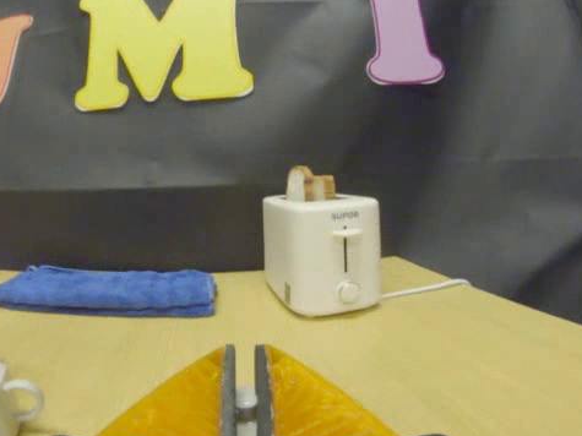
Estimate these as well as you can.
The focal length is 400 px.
<question>Compute the depth of the blue towel at column 102, row 293 in camera coordinates. Use meters.</question>
<answer>Roughly 0.512 m</answer>
<question>Can you tell how much farther the camera is from the spot at column 64, row 136 than from the spot at column 52, row 402? Use meters.</question>
<answer>Roughly 0.397 m</answer>
<question>What's the depth to the toaster at column 322, row 251? Use meters.</question>
<answer>Roughly 0.487 m</answer>
<question>What's the distance from my viewpoint to the spot at column 15, row 174? Use meters.</question>
<answer>Roughly 0.658 m</answer>
<question>camera to the spot at column 522, row 229 distance pls
Use meters.</question>
<answer>Roughly 0.694 m</answer>
